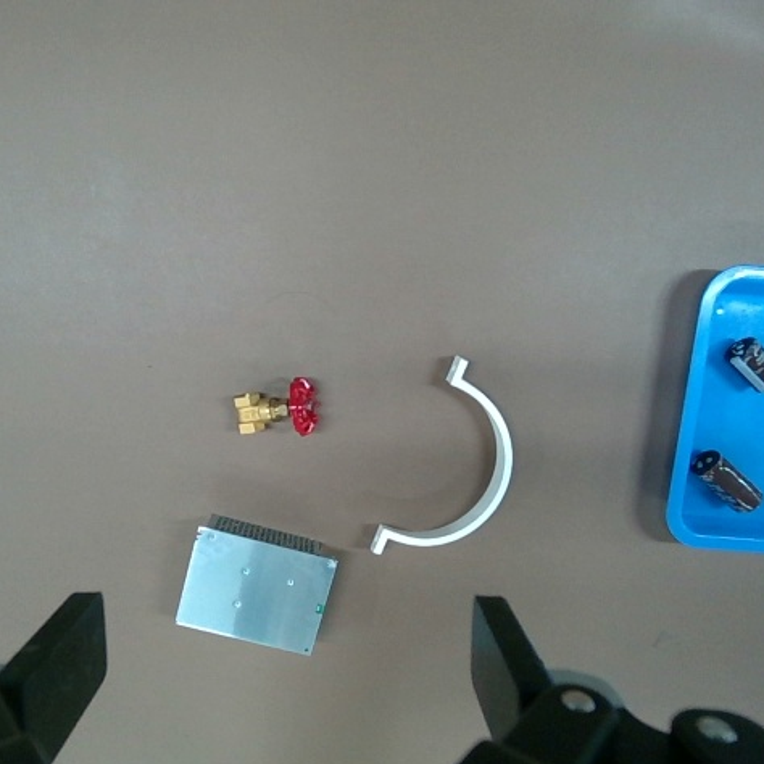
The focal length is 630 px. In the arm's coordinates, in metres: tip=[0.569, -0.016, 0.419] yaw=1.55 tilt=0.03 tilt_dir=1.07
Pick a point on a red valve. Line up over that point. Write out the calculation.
Red valve: at (302, 403)
Going straight down, the gripper lands at: (302, 420)
Gap right in the image ≈ 0.000 m
Gap up in the image ≈ 0.015 m
Image right, in the arm's axes = (cos(yaw), sin(yaw)) = (cos(1.55), sin(1.55)) = (0.021, 1.000)
Image up, in the arm's axes = (-sin(yaw), cos(yaw)) = (-1.000, 0.021)
Move = gap right × image right + gap up × image up = 0.000 × (0.021, 1.000) + 0.015 × (-1.000, 0.021) = (-0.015, 0.000) m
Target = tip + move = (0.569, -0.016) + (-0.015, 0.000) = (0.554, -0.016) m
Distance to move = √((-0.015)² + 0.000²) = 0.015 m
Lined up before the move (within 0.02 m)? 0.015 < 0.02, so yes
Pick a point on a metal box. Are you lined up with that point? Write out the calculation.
Metal box: at (260, 581)
Going straight down, the gripper lands at: (302, 420)
Gap right in the image ≈ -0.042 m
Gap up in the image ≈ -0.149 m
Image right, in the arm's axes = (cos(yaw), sin(yaw)) = (cos(1.55), sin(1.55)) = (0.021, 1.000)
Image up, in the arm's axes = (-sin(yaw), cos(yaw)) = (-1.000, 0.021)
Move = gap right × image right + gap up × image up = -0.042 × (0.021, 1.000) + (-0.149) × (-1.000, 0.021) = (0.148, -0.045) m
Target = tip + move = (0.569, -0.016) + (0.148, -0.045) = (0.717, -0.061) m
Distance to move = √(0.148² + (-0.045)²) = 0.155 m
Lined up (within 0.02 m)? 0.155 ≥ 0.02, so no
